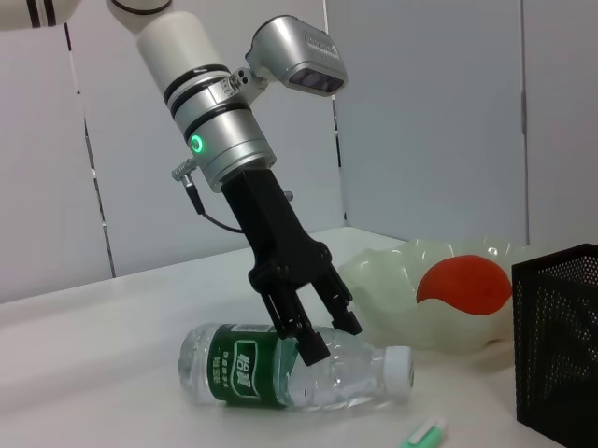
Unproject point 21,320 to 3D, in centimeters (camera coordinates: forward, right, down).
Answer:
(71.8, -35.7, 12.0)

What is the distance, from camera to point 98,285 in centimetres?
83.7

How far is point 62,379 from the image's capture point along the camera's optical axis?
536mm

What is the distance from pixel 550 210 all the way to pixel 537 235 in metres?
0.04

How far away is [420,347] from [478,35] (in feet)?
1.25

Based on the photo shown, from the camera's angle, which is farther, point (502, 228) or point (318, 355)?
point (502, 228)

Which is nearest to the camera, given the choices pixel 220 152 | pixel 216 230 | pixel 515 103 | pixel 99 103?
pixel 220 152

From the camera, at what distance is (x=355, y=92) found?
3.001 ft

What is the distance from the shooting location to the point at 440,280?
50.6 centimetres

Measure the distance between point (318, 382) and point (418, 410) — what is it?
0.245 ft

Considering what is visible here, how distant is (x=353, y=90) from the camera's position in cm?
91.8

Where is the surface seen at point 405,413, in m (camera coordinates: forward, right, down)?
(0.410, 0.072, 0.136)

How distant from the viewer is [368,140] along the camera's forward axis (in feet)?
2.99

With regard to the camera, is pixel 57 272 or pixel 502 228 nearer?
pixel 502 228

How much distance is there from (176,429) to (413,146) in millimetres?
532

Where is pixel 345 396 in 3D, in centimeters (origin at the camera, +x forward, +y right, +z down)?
(42.1, 3.0, 12.7)

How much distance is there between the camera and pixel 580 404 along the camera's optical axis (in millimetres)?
336

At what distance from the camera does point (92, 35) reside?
82.5 centimetres

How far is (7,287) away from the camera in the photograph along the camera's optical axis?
842mm

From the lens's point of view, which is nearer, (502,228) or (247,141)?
(247,141)

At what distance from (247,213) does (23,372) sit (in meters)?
0.32

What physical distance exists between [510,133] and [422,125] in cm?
15.6

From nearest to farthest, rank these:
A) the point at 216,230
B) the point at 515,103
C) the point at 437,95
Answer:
the point at 515,103, the point at 437,95, the point at 216,230
